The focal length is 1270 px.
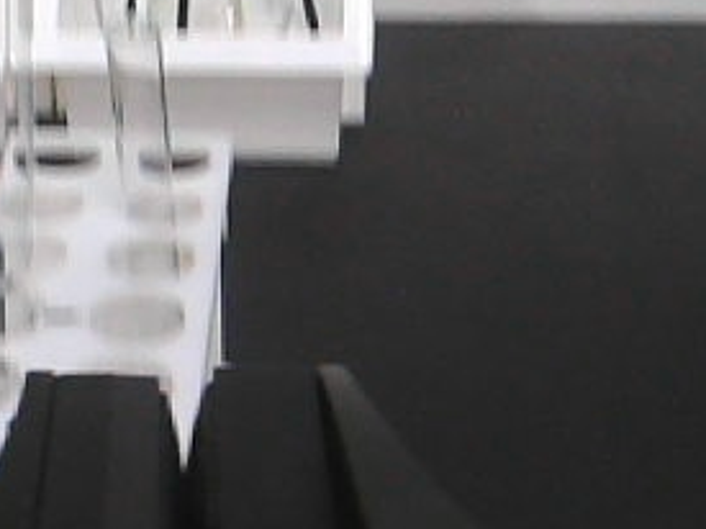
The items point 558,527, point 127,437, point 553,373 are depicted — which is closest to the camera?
point 127,437

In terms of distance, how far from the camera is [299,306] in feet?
1.630

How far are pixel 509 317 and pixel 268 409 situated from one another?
1.282 feet

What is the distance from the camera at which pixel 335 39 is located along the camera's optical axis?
563mm

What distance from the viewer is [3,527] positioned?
9.1cm

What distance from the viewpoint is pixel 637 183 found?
1.968ft

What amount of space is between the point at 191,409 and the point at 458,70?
0.459m

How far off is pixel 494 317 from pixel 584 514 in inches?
4.23

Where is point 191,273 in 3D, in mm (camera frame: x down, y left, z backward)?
(3, 41, -323)

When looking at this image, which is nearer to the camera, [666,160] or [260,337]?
[260,337]

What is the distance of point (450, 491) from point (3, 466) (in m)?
0.320

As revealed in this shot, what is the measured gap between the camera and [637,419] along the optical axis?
0.447 meters

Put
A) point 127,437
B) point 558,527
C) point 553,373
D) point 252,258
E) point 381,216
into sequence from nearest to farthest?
point 127,437 < point 558,527 < point 553,373 < point 252,258 < point 381,216

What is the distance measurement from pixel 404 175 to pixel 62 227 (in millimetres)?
281

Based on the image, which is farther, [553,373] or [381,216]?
[381,216]

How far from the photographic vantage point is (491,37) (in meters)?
0.761

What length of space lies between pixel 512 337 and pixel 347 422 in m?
0.381

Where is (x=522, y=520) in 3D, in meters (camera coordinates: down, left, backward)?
(0.075, -0.049, -0.400)

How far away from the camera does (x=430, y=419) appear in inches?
17.29

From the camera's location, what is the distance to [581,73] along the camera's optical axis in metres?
0.716

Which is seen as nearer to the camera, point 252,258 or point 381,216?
point 252,258

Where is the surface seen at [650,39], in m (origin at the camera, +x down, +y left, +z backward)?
(-0.132, -0.171, -0.763)

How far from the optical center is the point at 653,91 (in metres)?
0.697
